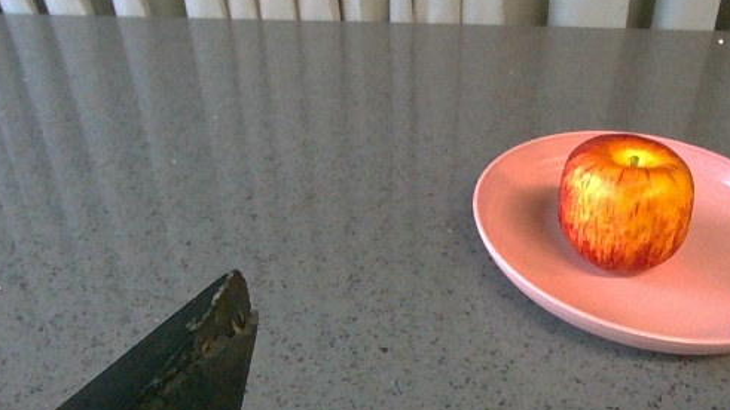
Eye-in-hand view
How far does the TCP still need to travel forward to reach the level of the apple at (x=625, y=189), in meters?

0.166 meters

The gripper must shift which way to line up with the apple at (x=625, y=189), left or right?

right

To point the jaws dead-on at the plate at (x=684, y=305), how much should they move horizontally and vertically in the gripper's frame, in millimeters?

right 122 millimeters / down 153 millimeters

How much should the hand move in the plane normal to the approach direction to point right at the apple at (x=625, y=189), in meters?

right 0.085 meters / down 0.091 meters

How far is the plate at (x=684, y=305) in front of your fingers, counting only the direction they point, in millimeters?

150 millimeters

